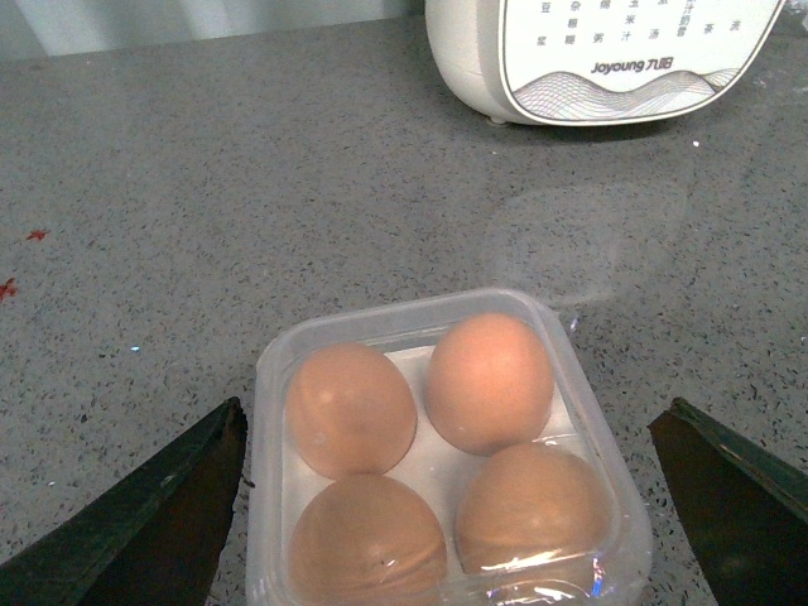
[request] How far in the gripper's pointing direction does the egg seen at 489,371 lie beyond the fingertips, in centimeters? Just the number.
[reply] 4.3
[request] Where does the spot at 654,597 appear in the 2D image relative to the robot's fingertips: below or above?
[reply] below
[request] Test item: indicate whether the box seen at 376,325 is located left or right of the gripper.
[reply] left
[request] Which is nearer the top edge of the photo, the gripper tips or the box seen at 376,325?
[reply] the box seen at 376,325
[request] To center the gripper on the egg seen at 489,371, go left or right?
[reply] right
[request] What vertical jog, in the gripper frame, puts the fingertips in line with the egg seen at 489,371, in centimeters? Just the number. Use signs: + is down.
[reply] 2.1
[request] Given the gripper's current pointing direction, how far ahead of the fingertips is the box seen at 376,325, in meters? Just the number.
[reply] 0.058
